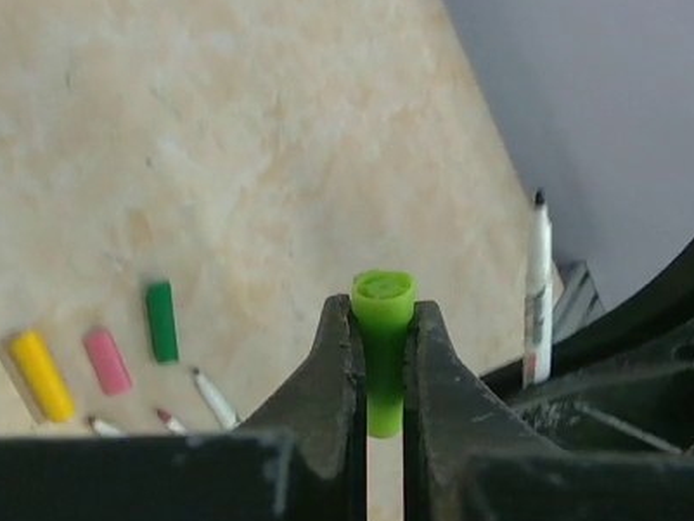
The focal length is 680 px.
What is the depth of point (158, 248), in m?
0.361
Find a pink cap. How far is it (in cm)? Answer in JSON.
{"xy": [99, 345], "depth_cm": 31.7}
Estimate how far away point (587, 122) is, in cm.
71.1
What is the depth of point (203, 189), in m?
0.393
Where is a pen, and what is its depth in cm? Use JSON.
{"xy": [539, 276], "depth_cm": 24.3}
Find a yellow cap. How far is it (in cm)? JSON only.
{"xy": [30, 353], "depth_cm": 28.8}
